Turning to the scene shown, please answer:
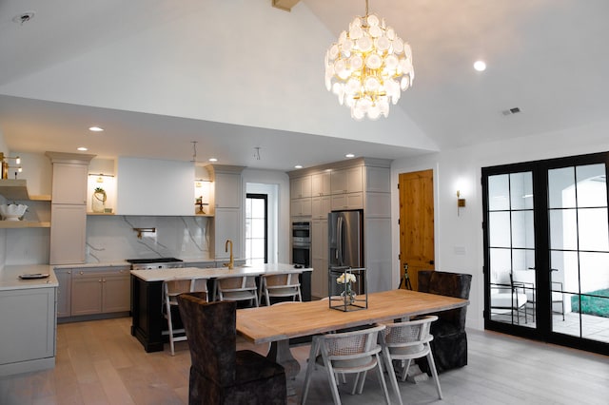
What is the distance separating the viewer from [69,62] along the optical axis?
3838 mm

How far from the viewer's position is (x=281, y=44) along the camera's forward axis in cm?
486

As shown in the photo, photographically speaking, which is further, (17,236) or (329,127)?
(17,236)

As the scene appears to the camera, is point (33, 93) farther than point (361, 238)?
No

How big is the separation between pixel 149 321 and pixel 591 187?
537 cm

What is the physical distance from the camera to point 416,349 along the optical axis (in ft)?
11.8

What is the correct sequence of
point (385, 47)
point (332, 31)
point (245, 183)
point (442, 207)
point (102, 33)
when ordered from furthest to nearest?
1. point (245, 183)
2. point (442, 207)
3. point (332, 31)
4. point (102, 33)
5. point (385, 47)

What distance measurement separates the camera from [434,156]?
664 cm

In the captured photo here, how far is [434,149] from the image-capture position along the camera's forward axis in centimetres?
648

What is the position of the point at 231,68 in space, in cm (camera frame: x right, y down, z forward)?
(-79, -145, 462)

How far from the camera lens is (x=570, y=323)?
5113mm

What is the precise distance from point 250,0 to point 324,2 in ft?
2.77

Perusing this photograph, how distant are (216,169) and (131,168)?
150 centimetres

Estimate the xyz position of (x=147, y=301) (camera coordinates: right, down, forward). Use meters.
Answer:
(-1.85, 1.18, 5.07)

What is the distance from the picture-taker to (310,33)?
16.8ft

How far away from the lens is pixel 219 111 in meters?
4.55

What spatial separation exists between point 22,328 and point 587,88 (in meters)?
6.25

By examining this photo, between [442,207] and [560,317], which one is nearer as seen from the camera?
[560,317]

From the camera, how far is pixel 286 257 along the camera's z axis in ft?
29.6

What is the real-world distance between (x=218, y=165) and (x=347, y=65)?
17.2 feet

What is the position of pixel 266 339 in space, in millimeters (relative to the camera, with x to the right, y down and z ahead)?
(-248, 907, 2822)

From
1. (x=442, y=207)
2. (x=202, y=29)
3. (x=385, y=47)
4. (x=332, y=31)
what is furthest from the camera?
(x=442, y=207)

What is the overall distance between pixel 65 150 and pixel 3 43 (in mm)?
3920
